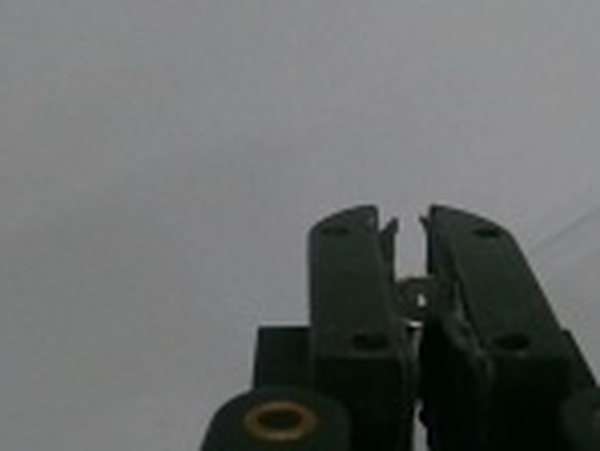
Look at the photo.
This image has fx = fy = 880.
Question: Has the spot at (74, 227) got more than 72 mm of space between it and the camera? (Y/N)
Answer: Y.

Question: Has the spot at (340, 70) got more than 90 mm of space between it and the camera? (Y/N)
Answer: Y.

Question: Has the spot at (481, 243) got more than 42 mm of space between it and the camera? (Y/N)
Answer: Y.

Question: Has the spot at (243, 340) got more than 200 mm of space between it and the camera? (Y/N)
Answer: N.

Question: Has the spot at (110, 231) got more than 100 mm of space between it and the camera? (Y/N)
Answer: Y.

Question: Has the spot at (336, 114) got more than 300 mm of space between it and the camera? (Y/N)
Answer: N.

